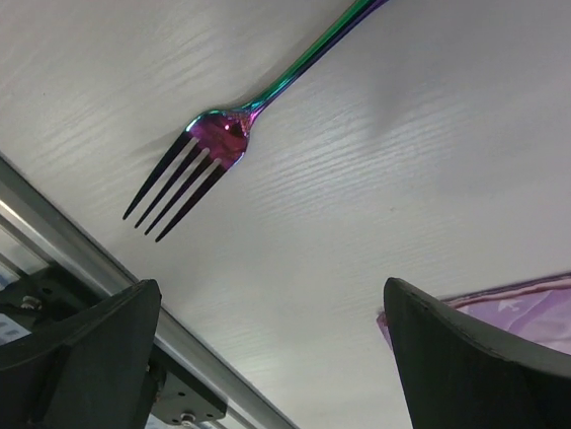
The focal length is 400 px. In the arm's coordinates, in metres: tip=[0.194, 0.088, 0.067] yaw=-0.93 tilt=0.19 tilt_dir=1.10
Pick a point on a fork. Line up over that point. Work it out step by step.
Fork: pixel (218, 133)
Where the gripper would land: (280, 200)
Gap right in the image ≈ -0.027 m
Gap up in the image ≈ 0.035 m
Image right, in the arm's axes = (cos(yaw), sin(yaw)) = (cos(-0.93), sin(-0.93)) = (0.598, -0.802)
Image up, in the arm's axes = (-sin(yaw), cos(yaw)) = (0.802, 0.598)
Move = gap right · image right + gap up · image up = -0.027 · (0.598, -0.802) + 0.035 · (0.802, 0.598) = (0.012, 0.043) m
Target = tip + move = (0.194, 0.088) + (0.012, 0.043) = (0.206, 0.131) m
Length of the move = √(0.012² + 0.043²) = 0.045 m
Already lined up (within 0.02 m)? 0.045 ≥ 0.02, so no
